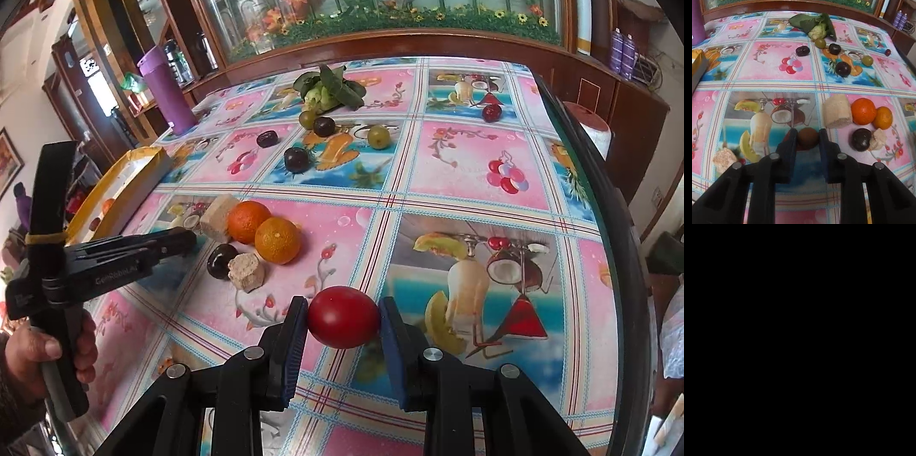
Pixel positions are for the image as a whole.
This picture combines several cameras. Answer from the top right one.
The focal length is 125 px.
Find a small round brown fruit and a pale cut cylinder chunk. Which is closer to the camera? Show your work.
Small round brown fruit: at (807, 138), depth ~ 10.9 cm
Pale cut cylinder chunk: at (837, 111), depth ~ 13.1 cm
Comparison: 10.9 < 13.1
Closer to the camera: small round brown fruit
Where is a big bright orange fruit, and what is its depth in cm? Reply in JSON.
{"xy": [863, 111], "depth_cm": 13.6}
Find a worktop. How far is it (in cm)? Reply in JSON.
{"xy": [777, 66], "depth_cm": 20.1}
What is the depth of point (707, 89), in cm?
15.4
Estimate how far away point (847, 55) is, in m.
0.259
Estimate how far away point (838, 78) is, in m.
0.204
